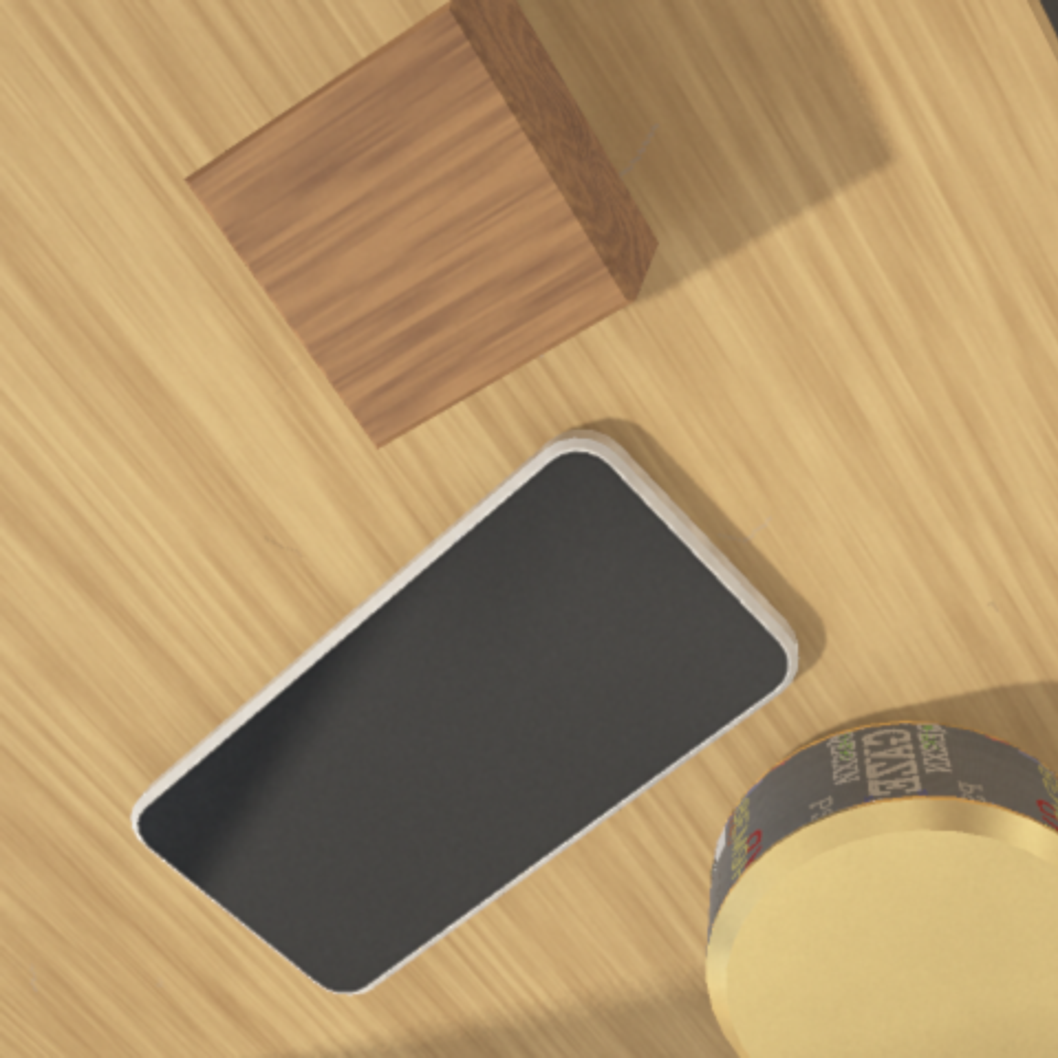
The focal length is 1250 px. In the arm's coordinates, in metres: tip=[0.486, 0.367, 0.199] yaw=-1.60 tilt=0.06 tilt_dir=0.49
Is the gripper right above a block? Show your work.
Block: pixel (433, 217)
Where the gripper would land: (699, 316)
Offset right in the picture ~ -0.035 m
Offset up in the picture ~ 0.026 m
Picture right, in the arm's axes = (cos(yaw), sin(yaw)) = (cos(-1.60), sin(-1.60)) = (-0.029, -1.000)
Picture up, in the arm's axes = (-sin(yaw), cos(yaw)) = (1.000, -0.029)
Move = offset right * picture right + offset up * picture up = -0.035 * (-0.029, -1.000) + 0.026 * (1.000, -0.029) = (0.027, 0.034) m
New position = tip + move = (0.486, 0.367) + (0.027, 0.034) = (0.513, 0.401) m
Distance to move = sqrt(0.027**2 + 0.034**2) = 0.043 m
Lined up (within 0.02 m)? 0.043 >= 0.02, so no
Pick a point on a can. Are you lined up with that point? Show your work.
Can: pixel (915, 904)
Where the gripper would land: (699, 316)
Offset right in the picture ~ 0.041 m
Offset up in the picture ~ -0.106 m
Picture right, in the arm's axes = (cos(yaw), sin(yaw)) = (cos(-1.60), sin(-1.60)) = (-0.029, -1.000)
Picture up, in the arm's axes = (-sin(yaw), cos(yaw)) = (1.000, -0.029)
Move = offset right * picture right + offset up * picture up = 0.041 * (-0.029, -1.000) + (-0.106) * (1.000, -0.029) = (-0.107, -0.038) m
New position = tip + move = (0.486, 0.367) + (-0.107, -0.038) = (0.379, 0.329) m
Distance to move = sqrt((-0.107)**2 + (-0.038)**2) = 0.114 m
Lined up (within 0.02 m)? 0.114 >= 0.02, so no
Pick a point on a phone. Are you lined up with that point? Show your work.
Phone: pixel (470, 717)
Where the gripper would land: (699, 316)
Offset right in the picture ~ -0.049 m
Offset up in the picture ~ -0.081 m
Picture right, in the arm's axes = (cos(yaw), sin(yaw)) = (cos(-1.60), sin(-1.60)) = (-0.029, -1.000)
Picture up, in the arm's axes = (-sin(yaw), cos(yaw)) = (1.000, -0.029)
Move = offset right * picture right + offset up * picture up = -0.049 * (-0.029, -1.000) + (-0.081) * (1.000, -0.029) = (-0.080, 0.051) m
New position = tip + move = (0.486, 0.367) + (-0.080, 0.051) = (0.406, 0.418) m
Distance to move = sqrt((-0.080)**2 + 0.051**2) = 0.095 m
Lined up (within 0.02 m)? 0.095 >= 0.02, so no
